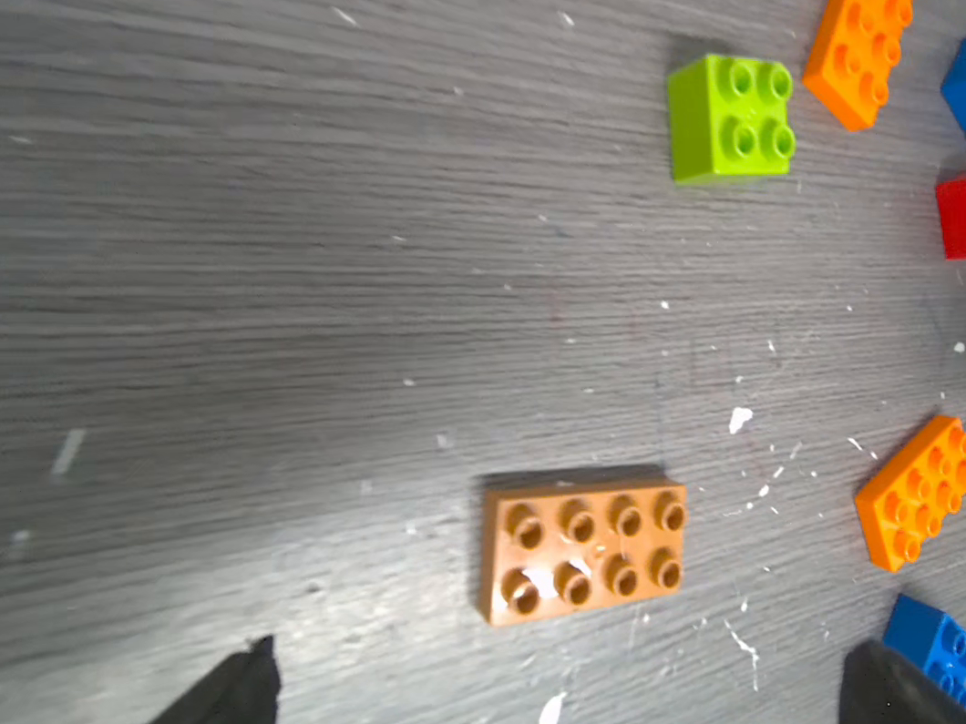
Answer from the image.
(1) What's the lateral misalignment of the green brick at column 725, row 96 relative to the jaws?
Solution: Right 52 millimetres
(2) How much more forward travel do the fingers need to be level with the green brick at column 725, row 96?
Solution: 126 millimetres
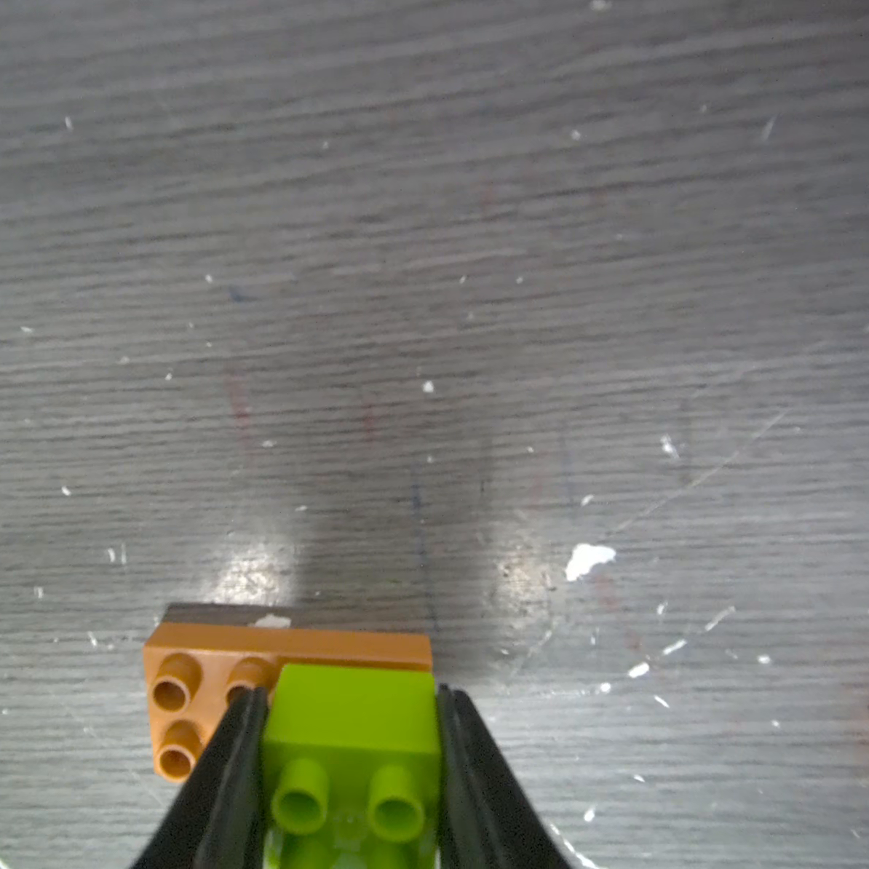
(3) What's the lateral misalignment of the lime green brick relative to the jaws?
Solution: Left 3 millimetres
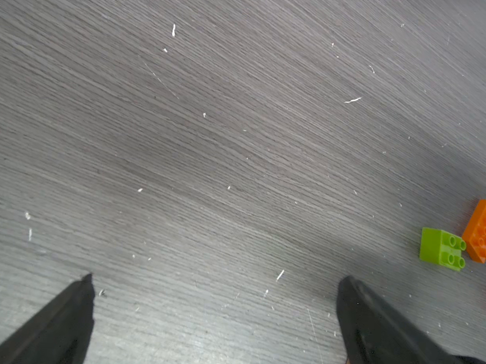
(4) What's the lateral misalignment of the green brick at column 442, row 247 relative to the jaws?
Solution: Right 228 millimetres
